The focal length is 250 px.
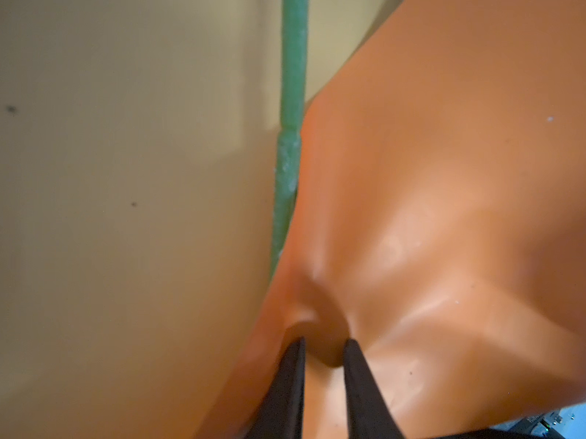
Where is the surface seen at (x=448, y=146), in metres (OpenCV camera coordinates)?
(0.049, -0.021, 0.072)

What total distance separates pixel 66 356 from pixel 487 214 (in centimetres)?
13.0

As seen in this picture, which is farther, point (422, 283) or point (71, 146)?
point (422, 283)

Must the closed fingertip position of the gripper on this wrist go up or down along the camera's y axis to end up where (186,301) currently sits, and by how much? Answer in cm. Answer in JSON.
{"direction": "up", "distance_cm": 2.7}

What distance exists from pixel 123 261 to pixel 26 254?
0.055 ft

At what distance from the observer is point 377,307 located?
9.2 cm

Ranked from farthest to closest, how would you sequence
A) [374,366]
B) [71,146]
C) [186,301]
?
[374,366], [186,301], [71,146]

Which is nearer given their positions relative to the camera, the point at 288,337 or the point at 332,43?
the point at 332,43

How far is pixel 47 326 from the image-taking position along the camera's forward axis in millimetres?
66

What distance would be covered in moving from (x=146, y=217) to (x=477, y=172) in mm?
97

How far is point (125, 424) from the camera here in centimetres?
8.2

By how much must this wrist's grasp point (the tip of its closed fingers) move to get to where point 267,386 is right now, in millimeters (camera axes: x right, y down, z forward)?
(-18, 6, -4)

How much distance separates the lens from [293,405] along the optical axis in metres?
0.067

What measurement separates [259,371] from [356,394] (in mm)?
36

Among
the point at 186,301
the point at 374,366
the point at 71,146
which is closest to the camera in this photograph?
the point at 71,146

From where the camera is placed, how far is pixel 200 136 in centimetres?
6.3

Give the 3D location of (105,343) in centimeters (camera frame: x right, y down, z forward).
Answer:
(-5.0, 3.1, 7.2)

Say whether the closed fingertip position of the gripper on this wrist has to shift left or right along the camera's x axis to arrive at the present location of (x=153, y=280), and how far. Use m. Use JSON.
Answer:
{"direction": "left", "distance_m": 0.047}

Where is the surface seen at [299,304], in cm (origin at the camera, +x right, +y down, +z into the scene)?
(0.3, 2.8, 8.7)

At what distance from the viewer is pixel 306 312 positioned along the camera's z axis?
88 mm

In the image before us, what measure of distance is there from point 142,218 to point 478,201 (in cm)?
10.1

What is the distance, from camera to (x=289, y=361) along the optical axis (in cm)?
8.2

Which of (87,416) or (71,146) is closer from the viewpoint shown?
(71,146)

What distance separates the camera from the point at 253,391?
8.9 cm

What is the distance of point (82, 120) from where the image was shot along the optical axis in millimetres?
55

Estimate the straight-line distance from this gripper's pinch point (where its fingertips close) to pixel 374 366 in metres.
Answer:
0.025

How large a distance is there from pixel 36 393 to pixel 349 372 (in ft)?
0.269
